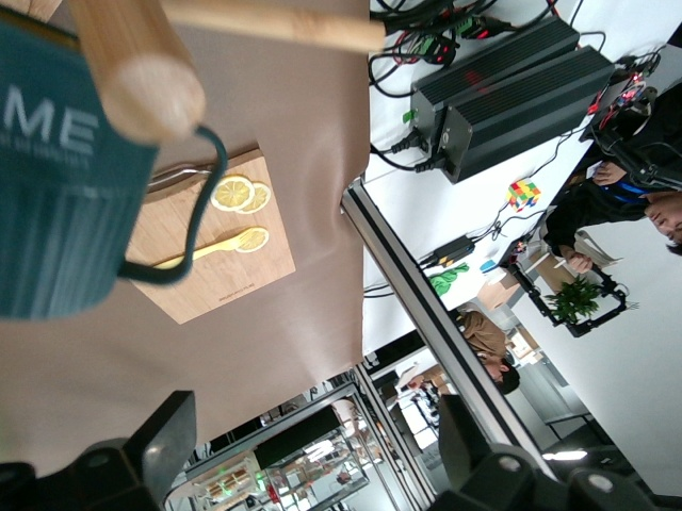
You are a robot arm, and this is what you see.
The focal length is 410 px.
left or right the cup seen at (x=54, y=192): left
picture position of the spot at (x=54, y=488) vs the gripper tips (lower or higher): lower
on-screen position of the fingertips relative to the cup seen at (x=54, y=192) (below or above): below
